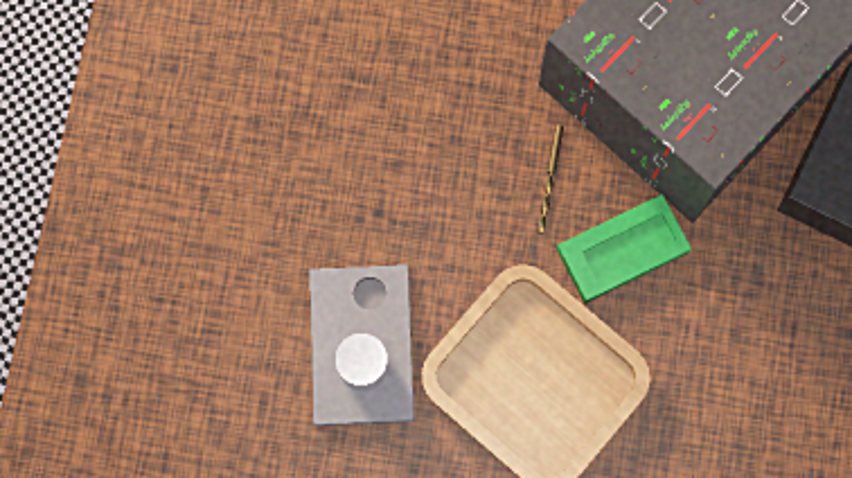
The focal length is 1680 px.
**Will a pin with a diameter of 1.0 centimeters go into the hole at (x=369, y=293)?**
yes

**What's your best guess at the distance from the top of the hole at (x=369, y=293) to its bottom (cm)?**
0.7

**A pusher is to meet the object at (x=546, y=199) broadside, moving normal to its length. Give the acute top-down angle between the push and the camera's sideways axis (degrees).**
14

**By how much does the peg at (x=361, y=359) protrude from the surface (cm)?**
3.5

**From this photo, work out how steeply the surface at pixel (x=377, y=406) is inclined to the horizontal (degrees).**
0

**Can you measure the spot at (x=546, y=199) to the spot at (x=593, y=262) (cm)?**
5.0

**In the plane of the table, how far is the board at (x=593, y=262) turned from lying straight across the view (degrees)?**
26

